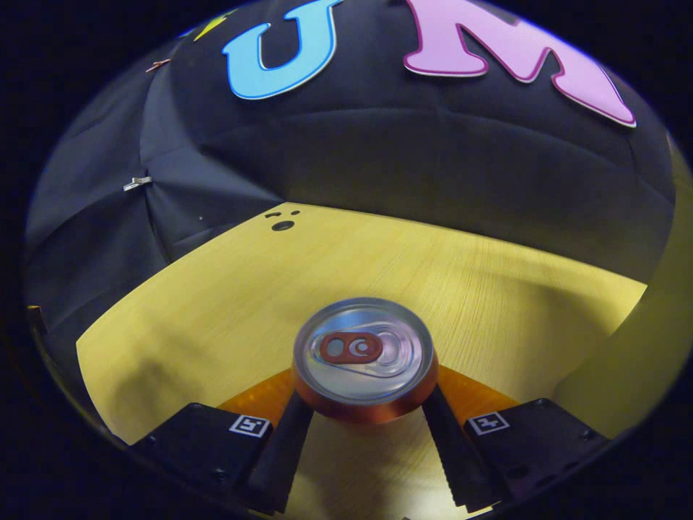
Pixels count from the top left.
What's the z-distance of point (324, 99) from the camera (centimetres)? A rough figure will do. 31 cm
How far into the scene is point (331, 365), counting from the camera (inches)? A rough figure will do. 3 in
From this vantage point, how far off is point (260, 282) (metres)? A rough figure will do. 0.34 m
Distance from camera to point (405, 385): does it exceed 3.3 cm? Yep
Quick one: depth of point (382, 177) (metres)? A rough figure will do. 0.41 m
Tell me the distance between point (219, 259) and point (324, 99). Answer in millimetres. 393 mm
